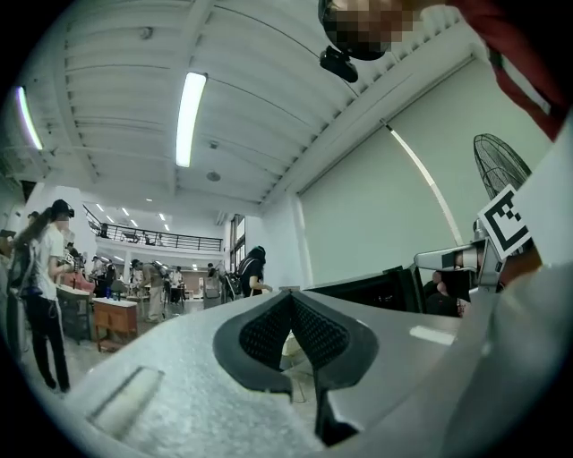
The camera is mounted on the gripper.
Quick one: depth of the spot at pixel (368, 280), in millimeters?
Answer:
Looks like 437 millimeters.
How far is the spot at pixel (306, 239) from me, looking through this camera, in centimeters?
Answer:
That's 212.4 centimeters.
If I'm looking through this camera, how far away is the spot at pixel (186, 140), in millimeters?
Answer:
Estimated at 1135 millimeters.
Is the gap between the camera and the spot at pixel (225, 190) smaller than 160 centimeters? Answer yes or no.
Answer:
No
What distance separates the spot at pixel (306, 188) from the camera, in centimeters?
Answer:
Close to 230.8 centimeters.
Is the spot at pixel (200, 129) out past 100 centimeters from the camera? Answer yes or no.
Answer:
Yes
